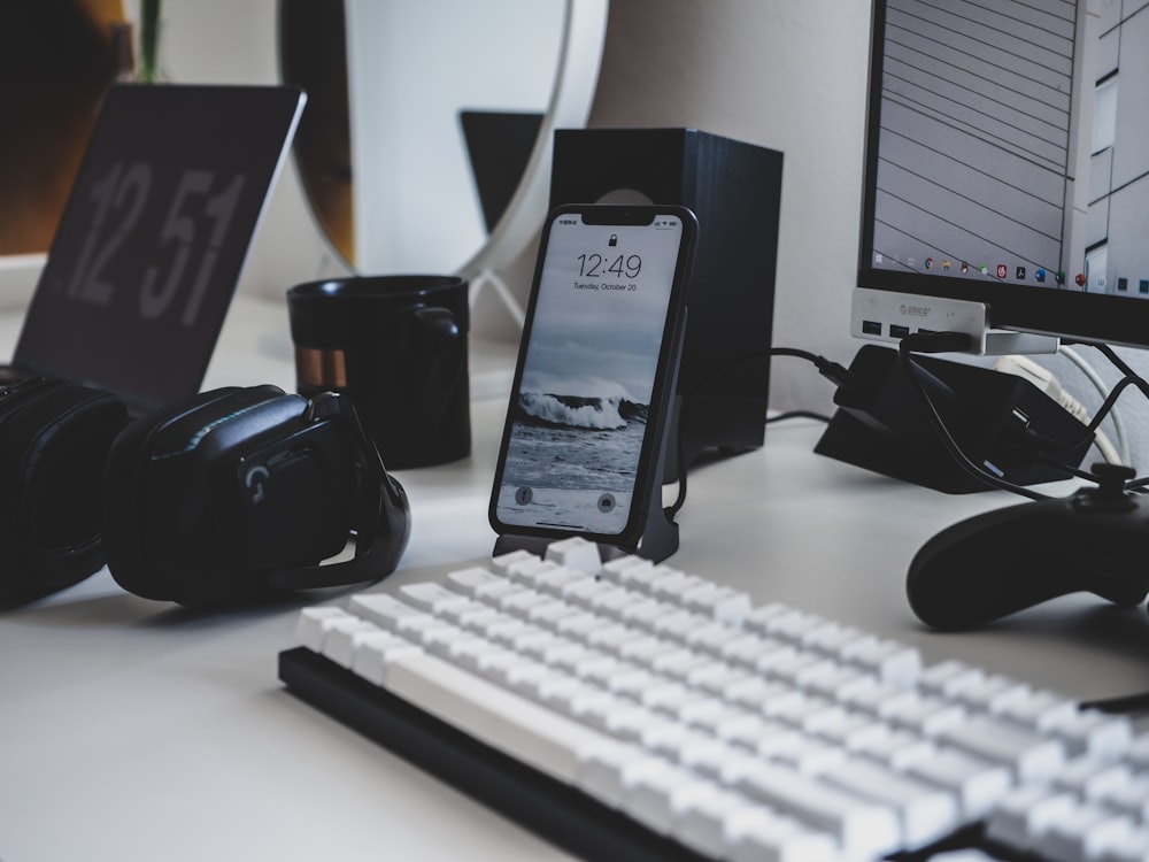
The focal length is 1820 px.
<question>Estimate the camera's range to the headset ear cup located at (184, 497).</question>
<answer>approx. 72.1 centimeters</answer>
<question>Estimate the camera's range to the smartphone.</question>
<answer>approx. 80.3 centimeters</answer>
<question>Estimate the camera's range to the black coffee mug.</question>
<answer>approx. 96.0 centimeters</answer>
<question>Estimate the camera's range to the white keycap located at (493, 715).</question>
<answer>approx. 60.7 centimeters</answer>
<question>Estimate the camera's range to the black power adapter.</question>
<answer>approx. 89.9 centimeters</answer>
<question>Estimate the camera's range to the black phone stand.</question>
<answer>approx. 79.8 centimeters</answer>
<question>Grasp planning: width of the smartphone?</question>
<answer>approx. 7.0 centimeters</answer>
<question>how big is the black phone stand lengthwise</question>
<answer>approx. 12.3 centimeters</answer>
